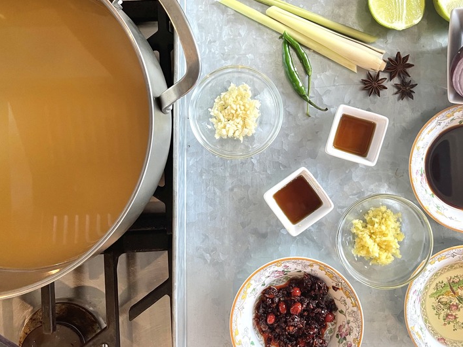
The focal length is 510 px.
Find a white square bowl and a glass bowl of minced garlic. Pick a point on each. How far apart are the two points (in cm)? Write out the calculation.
White square bowl: at (456, 45), depth ≈ 48.1 cm
Glass bowl of minced garlic: at (384, 241), depth ≈ 48.9 cm
Gap across the image ≈ 19.7 cm
Depth gap = 48.9 − 48.1 = 0.8 cm
Straight-line distance = √(gap across the image² + depth gap²) = √(19.7² + 0.8²) = 19.7 cm
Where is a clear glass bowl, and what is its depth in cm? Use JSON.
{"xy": [258, 93], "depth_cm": 50.7}
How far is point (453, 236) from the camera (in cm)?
51.0
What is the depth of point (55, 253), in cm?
44.6
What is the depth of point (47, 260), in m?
0.451
